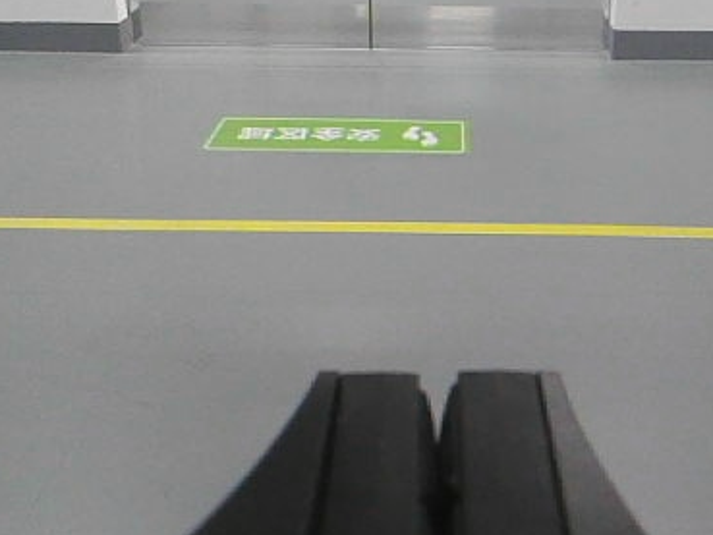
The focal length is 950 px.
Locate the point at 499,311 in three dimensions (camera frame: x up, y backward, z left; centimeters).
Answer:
(-9.0, -193.8, -29.2)

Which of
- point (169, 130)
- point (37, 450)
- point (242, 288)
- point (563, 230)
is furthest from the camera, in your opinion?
point (169, 130)

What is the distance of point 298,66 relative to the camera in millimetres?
3505

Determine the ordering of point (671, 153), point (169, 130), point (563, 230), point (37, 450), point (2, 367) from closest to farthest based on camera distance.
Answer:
point (37, 450), point (2, 367), point (563, 230), point (671, 153), point (169, 130)

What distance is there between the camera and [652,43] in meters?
3.503

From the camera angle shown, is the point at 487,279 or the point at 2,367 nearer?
the point at 2,367

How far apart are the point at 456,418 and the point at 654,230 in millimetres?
2228

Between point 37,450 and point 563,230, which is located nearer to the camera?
point 37,450

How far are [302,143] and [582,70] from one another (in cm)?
121.9

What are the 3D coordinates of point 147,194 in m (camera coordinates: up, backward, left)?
(0.192, -2.500, 0.538)

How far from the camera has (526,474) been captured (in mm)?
111

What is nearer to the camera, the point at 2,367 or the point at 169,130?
the point at 2,367

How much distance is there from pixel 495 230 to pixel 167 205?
2.726ft

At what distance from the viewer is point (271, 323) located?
192.1 cm

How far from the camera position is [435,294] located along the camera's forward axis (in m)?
2.001

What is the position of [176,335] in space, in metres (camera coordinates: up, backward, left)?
(-0.128, -1.897, 0.345)

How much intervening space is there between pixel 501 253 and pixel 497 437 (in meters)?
2.059

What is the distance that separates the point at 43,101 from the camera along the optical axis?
318.6cm

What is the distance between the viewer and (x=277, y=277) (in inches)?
82.26

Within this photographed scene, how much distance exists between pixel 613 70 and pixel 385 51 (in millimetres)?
880

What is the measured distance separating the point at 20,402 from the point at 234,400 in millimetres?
369

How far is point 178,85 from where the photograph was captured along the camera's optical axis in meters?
3.312

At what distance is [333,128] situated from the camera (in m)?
2.901
